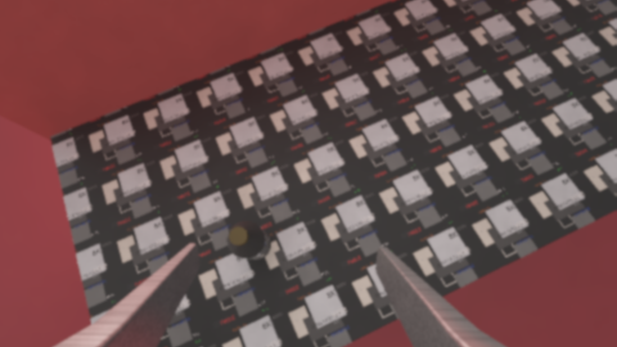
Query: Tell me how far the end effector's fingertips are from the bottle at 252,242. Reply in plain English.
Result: The bottle at 252,242 is 0.322 metres away.
